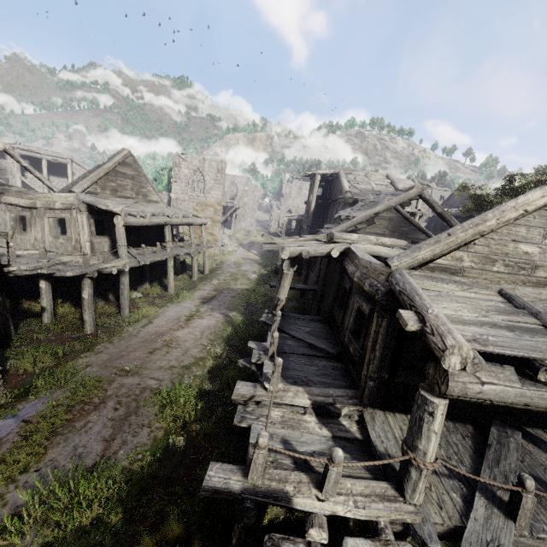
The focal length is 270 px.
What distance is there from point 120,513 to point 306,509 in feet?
12.4

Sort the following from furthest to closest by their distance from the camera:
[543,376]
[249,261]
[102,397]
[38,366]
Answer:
[249,261], [38,366], [102,397], [543,376]

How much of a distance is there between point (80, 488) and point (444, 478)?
644cm

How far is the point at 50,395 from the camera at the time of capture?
7.79 m

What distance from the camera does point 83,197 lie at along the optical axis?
539 inches

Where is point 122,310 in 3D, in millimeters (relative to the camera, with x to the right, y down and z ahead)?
(-7812, 1925, 14164)

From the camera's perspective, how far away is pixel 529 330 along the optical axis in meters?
4.57

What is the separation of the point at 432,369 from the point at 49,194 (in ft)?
58.4

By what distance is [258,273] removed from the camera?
1088 inches

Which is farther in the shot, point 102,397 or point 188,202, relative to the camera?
point 188,202

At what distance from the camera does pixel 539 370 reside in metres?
3.94

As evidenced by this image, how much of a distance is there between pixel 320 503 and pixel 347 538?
1.81 m

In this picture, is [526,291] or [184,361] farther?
[184,361]

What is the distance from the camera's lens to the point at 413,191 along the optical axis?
14.3 metres

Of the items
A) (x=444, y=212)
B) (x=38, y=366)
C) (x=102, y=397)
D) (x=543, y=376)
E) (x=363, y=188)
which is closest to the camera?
(x=543, y=376)

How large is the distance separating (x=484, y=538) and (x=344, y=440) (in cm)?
226

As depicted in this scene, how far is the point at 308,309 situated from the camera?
17.5 m

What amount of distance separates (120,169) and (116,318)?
9.16 metres

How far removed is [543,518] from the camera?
4281 millimetres

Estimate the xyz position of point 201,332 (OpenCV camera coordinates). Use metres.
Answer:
(-3.44, 2.79, 13.04)

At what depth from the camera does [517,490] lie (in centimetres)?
407

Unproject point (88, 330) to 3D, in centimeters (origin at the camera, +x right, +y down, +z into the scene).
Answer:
(-806, 248, 1191)
